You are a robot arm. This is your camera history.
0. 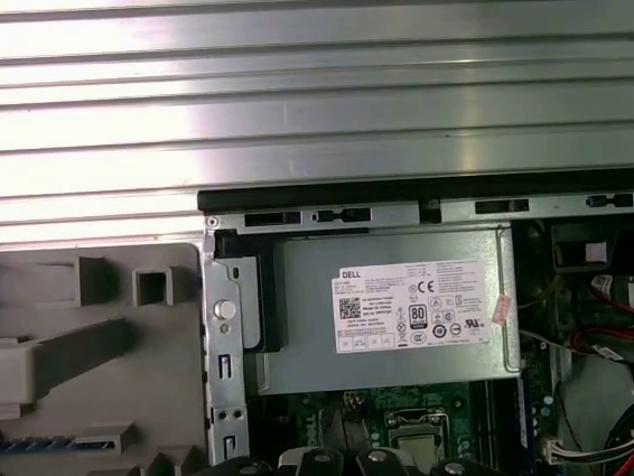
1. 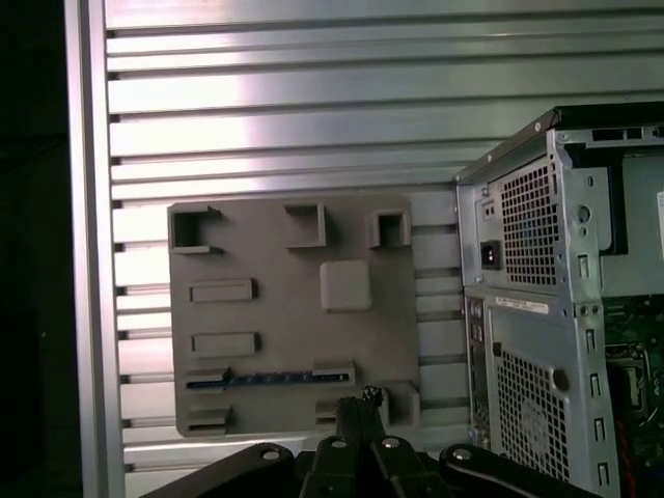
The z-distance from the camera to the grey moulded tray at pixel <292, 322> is 365 mm.
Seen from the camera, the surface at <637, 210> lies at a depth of 222 mm.
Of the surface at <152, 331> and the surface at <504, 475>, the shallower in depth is the surface at <504, 475>.
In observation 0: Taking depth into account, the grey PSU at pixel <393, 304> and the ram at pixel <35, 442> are 319 mm apart.
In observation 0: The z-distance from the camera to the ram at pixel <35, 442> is 344 mm.
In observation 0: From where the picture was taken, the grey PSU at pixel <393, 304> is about 222 mm away.
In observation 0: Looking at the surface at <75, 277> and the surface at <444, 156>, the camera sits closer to the surface at <75, 277>.
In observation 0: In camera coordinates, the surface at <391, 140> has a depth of 390 mm.
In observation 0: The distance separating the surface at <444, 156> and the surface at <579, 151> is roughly 121 mm.
